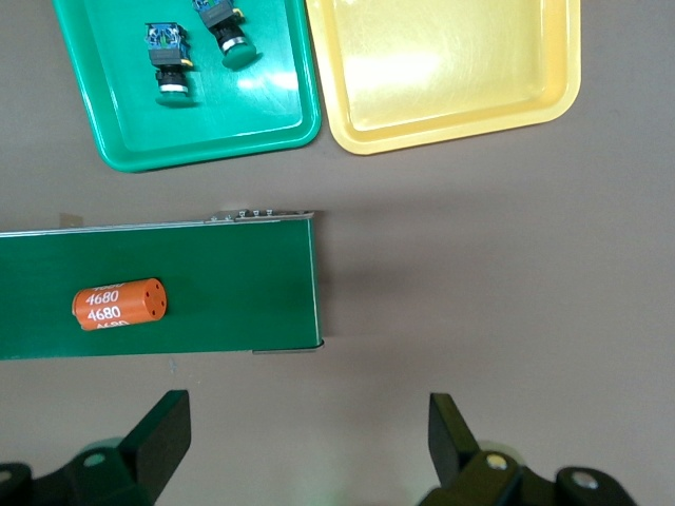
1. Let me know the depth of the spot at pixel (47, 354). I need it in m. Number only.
0.473
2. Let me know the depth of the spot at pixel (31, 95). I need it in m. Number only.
0.460
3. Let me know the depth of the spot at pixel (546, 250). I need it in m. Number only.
0.499
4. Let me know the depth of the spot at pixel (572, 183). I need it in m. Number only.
0.475
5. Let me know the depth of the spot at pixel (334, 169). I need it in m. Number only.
0.477
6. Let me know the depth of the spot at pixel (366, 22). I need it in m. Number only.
0.430
